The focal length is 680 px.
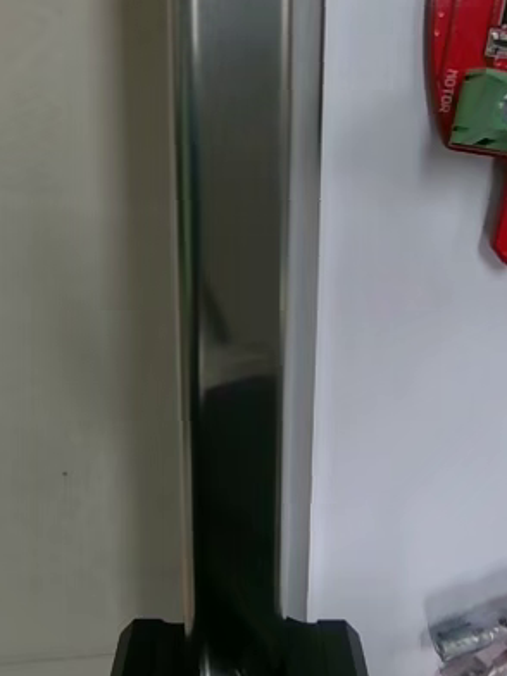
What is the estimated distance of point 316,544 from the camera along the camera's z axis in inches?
5.75

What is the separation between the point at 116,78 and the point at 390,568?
114mm

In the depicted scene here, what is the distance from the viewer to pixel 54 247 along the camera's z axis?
11.8 cm

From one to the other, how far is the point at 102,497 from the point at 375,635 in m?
0.071

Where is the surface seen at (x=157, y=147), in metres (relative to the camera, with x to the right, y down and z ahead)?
(-0.016, -0.032, 0.114)

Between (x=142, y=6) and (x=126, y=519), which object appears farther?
(x=126, y=519)

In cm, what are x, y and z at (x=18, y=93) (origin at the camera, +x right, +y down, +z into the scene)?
(-3.8, -4.0, 10.8)

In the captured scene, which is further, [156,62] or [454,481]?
[454,481]

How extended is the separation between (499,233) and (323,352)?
0.040 m

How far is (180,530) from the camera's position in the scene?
141mm

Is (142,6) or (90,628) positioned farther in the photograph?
(90,628)

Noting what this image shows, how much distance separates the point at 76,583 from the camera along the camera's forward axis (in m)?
0.141

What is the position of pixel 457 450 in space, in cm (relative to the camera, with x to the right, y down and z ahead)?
(4.2, 2.3, 14.3)

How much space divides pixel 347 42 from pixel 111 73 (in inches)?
1.57

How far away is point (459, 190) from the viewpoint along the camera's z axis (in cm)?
12.5

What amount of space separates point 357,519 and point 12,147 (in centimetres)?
10.0

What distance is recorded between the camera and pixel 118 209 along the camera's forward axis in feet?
0.384

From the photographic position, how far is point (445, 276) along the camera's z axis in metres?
0.130

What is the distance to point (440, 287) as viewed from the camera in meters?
0.130

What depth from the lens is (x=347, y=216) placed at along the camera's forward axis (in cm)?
12.3
